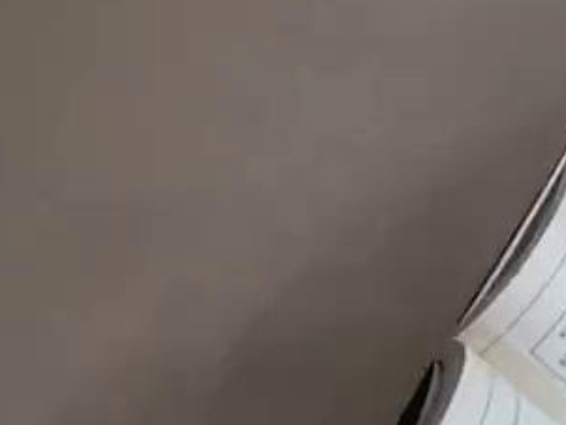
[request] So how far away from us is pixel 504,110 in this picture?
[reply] 0.300 meters
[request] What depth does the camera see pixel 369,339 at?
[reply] 0.252 meters
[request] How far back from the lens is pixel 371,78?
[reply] 0.286 meters
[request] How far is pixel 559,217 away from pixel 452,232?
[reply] 0.041 meters
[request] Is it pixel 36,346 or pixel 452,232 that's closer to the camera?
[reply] pixel 36,346
